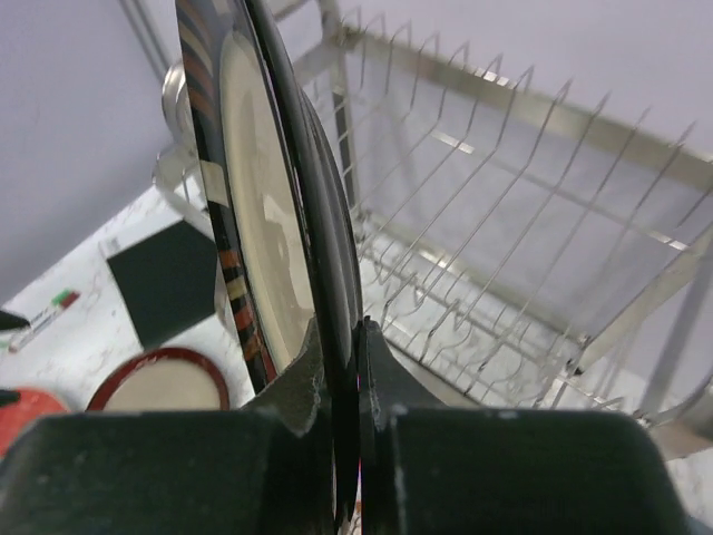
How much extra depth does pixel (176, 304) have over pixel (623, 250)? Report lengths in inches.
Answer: about 9.4 in
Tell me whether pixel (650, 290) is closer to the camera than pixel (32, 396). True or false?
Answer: true
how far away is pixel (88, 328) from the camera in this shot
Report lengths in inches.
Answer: about 27.0 in
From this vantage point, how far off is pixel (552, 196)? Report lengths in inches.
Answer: about 18.3 in
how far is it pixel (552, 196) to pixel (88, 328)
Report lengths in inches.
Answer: about 27.3 in
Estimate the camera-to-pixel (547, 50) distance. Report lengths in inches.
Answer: about 13.7 in
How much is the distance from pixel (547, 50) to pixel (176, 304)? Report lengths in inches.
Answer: about 23.8 in
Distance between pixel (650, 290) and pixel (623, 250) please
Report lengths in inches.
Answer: about 1.9 in
